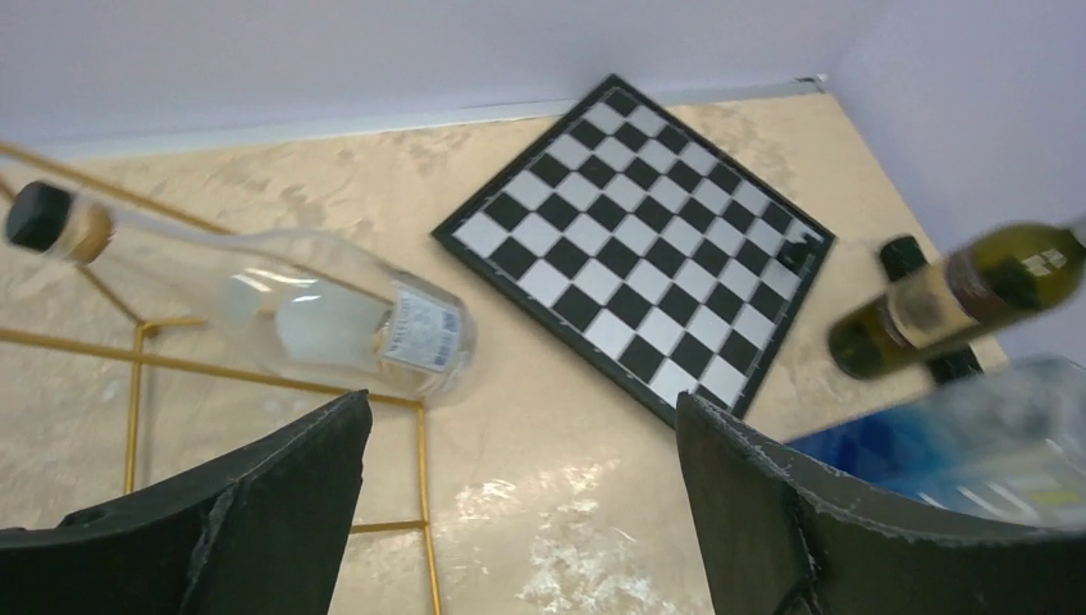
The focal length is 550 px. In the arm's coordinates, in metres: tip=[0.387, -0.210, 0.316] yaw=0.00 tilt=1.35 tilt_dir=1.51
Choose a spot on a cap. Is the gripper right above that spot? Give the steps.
Cap: at (39, 210)
Where the gripper would land: (440, 534)
Offset right in the picture ≈ -0.178 m
Offset up in the picture ≈ 0.086 m
Picture right, in the arm's axes = (cos(yaw), sin(yaw)) = (cos(0.00), sin(0.00)) = (1.000, 0.000)
Picture up, in the arm's axes = (-sin(yaw), cos(yaw)) = (0.000, 1.000)
Move = offset right * picture right + offset up * picture up = -0.178 * (1.000, 0.000) + 0.086 * (0.000, 1.000) = (-0.178, 0.086) m
New position = tip + move = (0.387, -0.210) + (-0.178, 0.086) = (0.209, -0.124) m
Length of the move = sqrt((-0.178)^2 + 0.086^2) = 0.198 m
Lined up (within 0.02 m)? 0.198 >= 0.02, so no
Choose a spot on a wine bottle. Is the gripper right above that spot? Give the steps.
Wine bottle: at (1008, 276)
Where the gripper would land: (440, 534)
Offset right in the picture ≈ 0.387 m
Offset up in the picture ≈ 0.166 m
Picture right, in the arm's axes = (cos(yaw), sin(yaw)) = (cos(0.00), sin(0.00)) = (1.000, 0.000)
Picture up, in the arm's axes = (-sin(yaw), cos(yaw)) = (0.000, 1.000)
Move = offset right * picture right + offset up * picture up = 0.387 * (1.000, 0.000) + 0.166 * (0.000, 1.000) = (0.387, 0.166) m
New position = tip + move = (0.387, -0.210) + (0.387, 0.166) = (0.774, -0.044) m
Length of the move = sqrt(0.387^2 + 0.166^2) = 0.421 m
Lined up (within 0.02 m)? 0.421 >= 0.02, so no
